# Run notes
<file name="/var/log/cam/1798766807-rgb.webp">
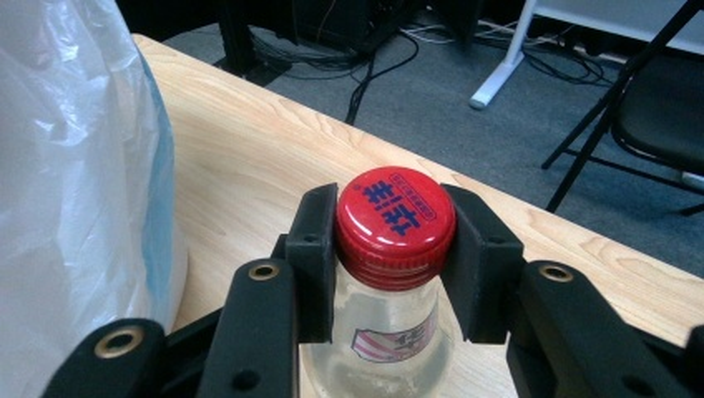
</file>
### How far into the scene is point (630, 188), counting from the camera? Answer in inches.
46.5

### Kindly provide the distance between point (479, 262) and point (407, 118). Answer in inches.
54.9

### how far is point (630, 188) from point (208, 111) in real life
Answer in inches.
52.1

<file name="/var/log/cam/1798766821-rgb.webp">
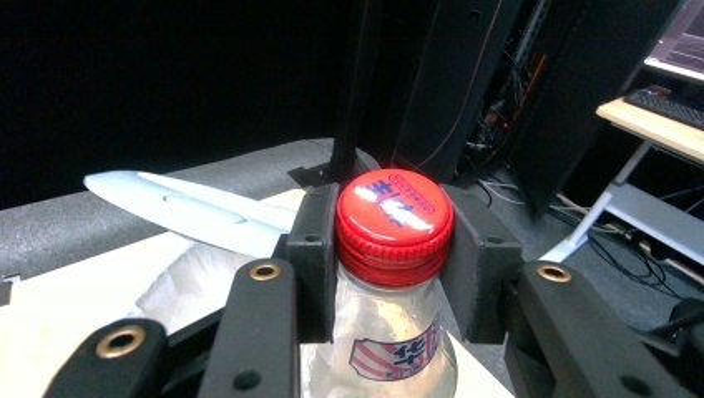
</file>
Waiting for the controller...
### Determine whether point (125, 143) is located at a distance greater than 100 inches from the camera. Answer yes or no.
no

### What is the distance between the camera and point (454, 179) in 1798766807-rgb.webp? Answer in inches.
14.8

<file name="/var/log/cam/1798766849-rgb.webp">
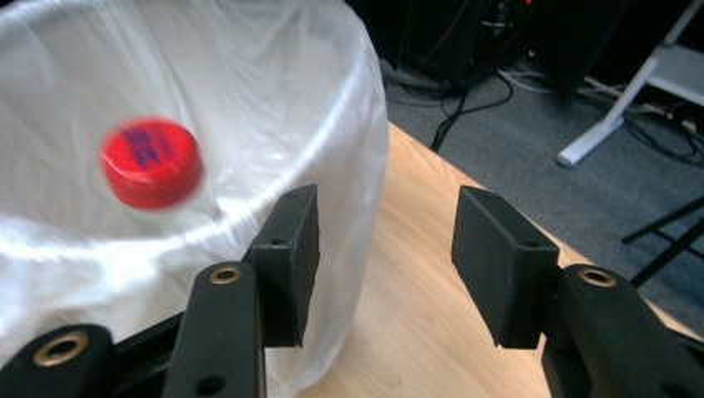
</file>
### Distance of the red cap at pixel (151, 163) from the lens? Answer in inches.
4.2

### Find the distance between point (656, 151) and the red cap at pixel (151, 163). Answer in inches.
77.6

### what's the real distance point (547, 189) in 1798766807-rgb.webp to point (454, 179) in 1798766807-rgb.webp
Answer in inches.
37.8

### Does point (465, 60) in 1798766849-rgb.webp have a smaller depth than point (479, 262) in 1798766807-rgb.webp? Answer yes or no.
no

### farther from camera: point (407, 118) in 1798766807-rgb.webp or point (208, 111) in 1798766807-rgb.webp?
point (407, 118) in 1798766807-rgb.webp

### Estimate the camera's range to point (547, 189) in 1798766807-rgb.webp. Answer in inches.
46.2

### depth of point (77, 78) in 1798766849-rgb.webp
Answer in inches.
8.6

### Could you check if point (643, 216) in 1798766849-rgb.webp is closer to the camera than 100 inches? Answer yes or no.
yes

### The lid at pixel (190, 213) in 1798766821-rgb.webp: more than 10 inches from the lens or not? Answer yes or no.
no

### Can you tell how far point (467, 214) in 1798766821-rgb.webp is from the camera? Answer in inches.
3.4

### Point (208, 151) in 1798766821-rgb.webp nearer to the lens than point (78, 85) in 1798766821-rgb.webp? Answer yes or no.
no

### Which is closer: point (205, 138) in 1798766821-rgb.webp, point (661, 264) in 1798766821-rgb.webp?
point (205, 138) in 1798766821-rgb.webp

